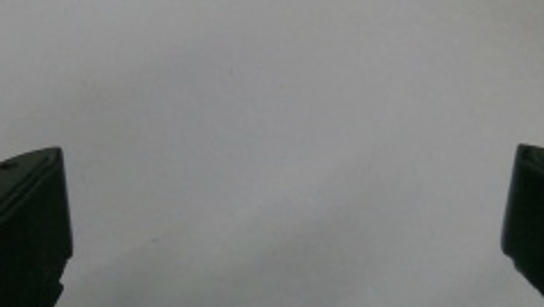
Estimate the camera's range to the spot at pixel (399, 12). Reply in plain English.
The depth at the spot at pixel (399, 12) is 18.9 cm.
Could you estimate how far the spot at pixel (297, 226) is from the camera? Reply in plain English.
The spot at pixel (297, 226) is at a depth of 13.5 cm.
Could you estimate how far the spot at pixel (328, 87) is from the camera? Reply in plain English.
The spot at pixel (328, 87) is at a depth of 16.4 cm.
